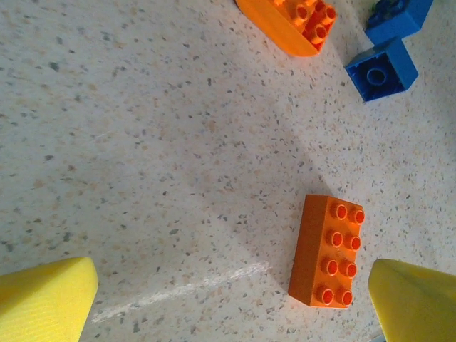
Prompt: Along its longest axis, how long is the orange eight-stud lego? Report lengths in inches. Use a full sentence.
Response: Based on the photo, the length of the orange eight-stud lego is estimated at 2.5 inches.

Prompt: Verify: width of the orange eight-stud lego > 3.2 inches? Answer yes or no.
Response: no

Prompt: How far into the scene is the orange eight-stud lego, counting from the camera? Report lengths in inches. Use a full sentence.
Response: The camera sees the orange eight-stud lego at a depth of 6.4 inches.

